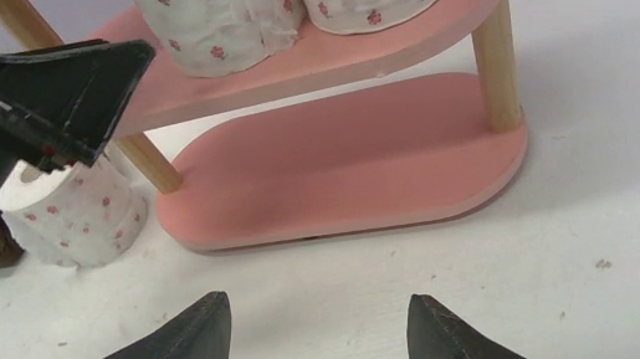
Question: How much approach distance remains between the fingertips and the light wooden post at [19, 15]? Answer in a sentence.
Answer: The remaining forward travel before the fingers are even with the light wooden post at [19, 15] is 33 cm.

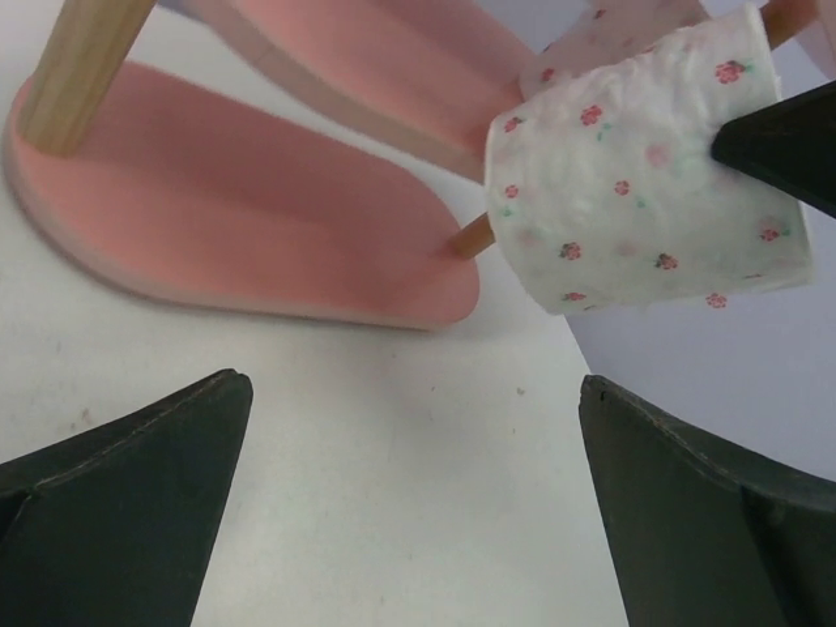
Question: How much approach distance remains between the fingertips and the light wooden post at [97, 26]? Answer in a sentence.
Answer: The remaining forward travel before the fingers are even with the light wooden post at [97, 26] is 18 cm.

